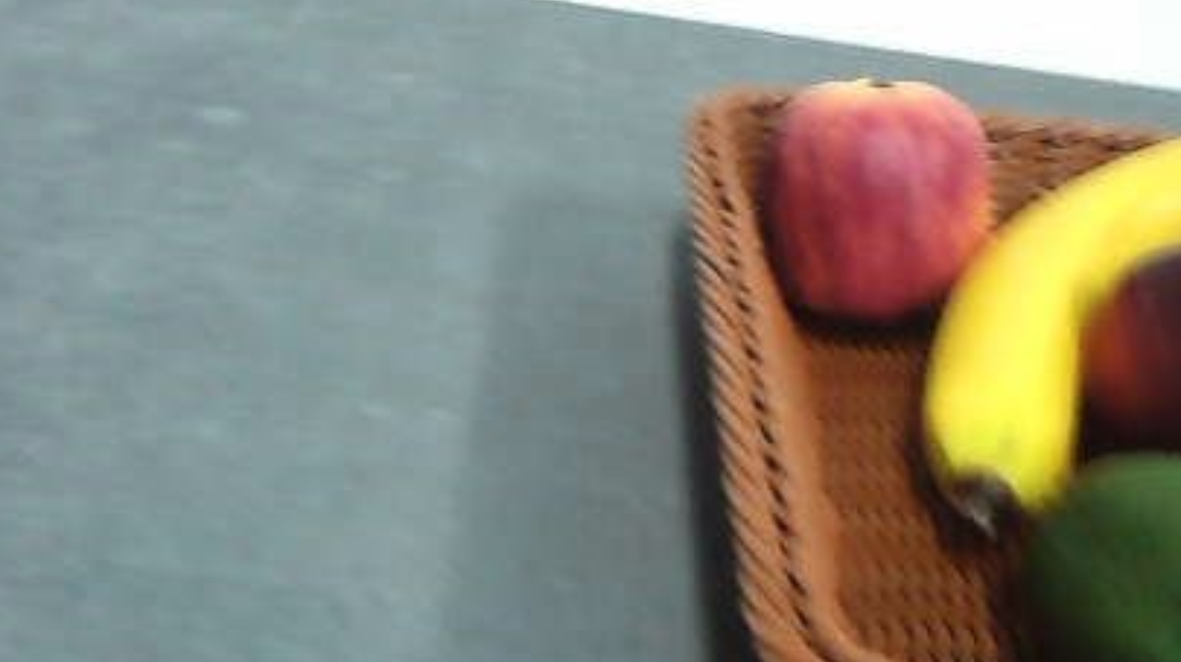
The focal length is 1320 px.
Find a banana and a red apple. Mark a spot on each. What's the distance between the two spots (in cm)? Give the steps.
Banana: at (1004, 354), depth ≈ 34.4 cm
Red apple: at (882, 173), depth ≈ 38.0 cm
Gap across the image ≈ 6.1 cm
Depth gap = 38.0 − 34.4 = 3.6 cm
Straight-line distance = √(gap across the image² + depth gap²) = √(6.1² + 3.6²) = 7.1 cm
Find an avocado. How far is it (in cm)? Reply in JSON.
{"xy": [1179, 590], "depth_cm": 25.3}
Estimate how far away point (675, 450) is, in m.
0.373
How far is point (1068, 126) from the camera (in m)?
0.454
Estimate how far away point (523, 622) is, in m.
0.306
